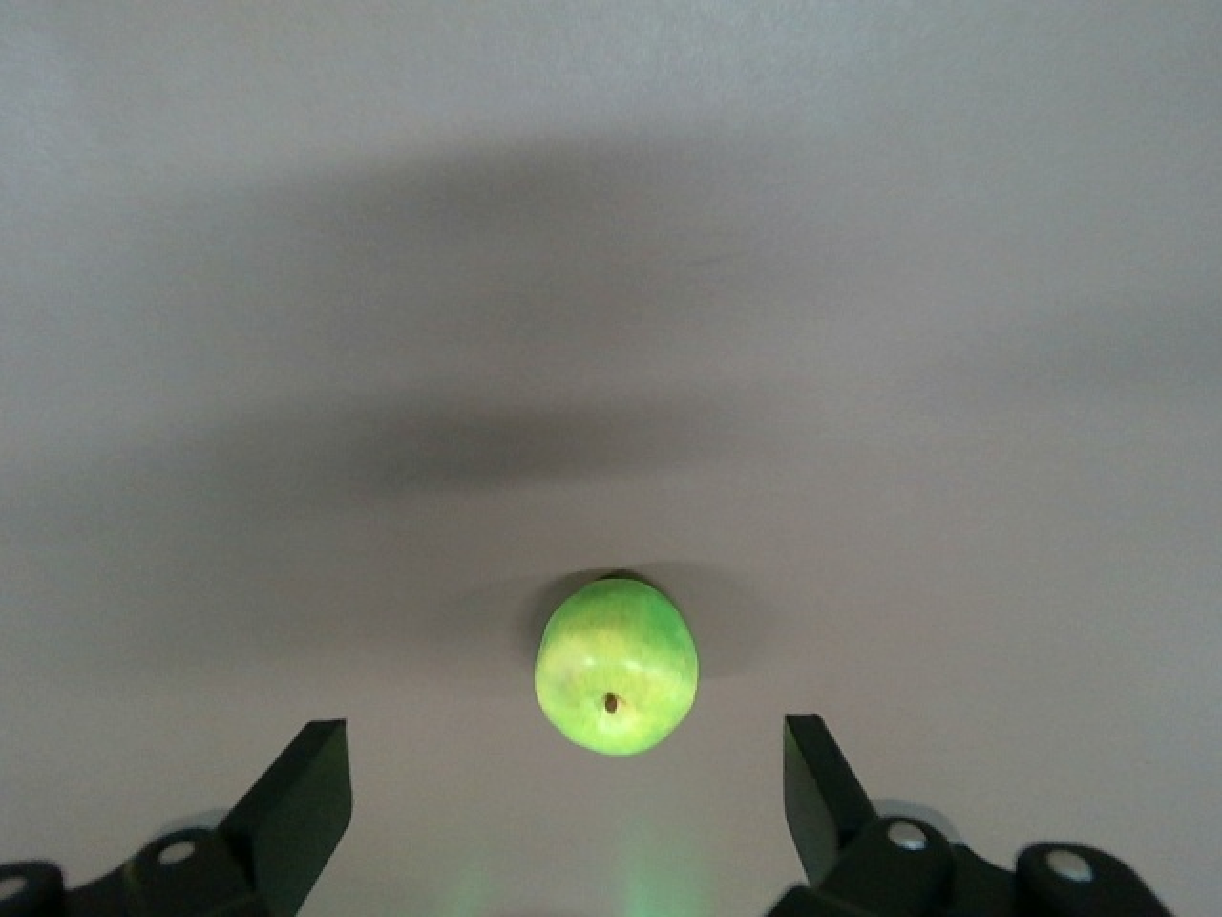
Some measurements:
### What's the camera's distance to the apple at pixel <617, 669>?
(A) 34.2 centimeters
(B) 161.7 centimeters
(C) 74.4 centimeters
(A)

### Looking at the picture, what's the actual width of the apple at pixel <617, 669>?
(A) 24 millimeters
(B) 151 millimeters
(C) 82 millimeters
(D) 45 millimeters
(C)

